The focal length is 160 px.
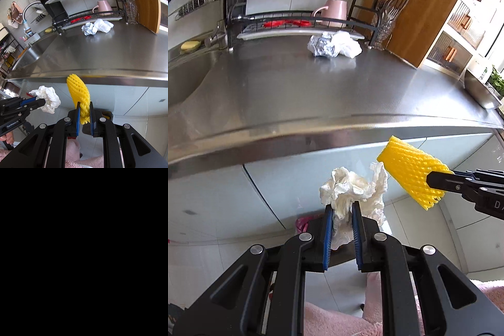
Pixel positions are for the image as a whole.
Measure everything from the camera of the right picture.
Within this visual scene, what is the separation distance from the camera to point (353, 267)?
77.2 centimetres

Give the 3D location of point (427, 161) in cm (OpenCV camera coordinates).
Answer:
(9.3, -0.6, 14.3)

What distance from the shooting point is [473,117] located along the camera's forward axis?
32.4cm

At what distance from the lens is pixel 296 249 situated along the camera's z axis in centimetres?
6.6

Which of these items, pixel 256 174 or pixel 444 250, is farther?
pixel 444 250

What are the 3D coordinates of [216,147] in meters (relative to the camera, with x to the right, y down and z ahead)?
(-0.123, -0.020, 0.129)

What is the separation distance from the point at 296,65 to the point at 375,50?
0.294 meters

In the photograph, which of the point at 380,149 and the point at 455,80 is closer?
the point at 380,149

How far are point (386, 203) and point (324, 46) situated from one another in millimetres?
975

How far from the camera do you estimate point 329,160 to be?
0.265 metres

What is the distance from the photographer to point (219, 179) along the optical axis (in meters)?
0.207

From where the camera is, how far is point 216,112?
150 mm

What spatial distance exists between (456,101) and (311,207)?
1.860 feet

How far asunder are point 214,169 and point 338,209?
0.507ft

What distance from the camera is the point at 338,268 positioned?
0.755m

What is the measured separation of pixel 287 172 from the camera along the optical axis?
0.850 feet

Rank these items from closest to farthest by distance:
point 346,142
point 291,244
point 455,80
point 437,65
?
1. point 291,244
2. point 346,142
3. point 437,65
4. point 455,80
